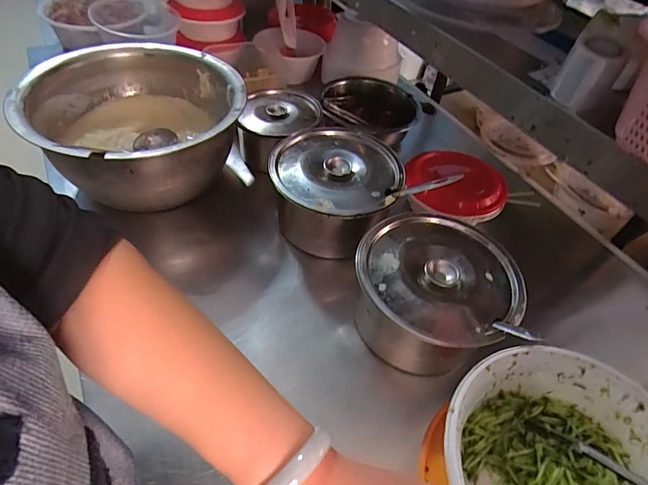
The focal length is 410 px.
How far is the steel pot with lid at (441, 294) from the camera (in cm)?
52.8
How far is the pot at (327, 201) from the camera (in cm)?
63.5
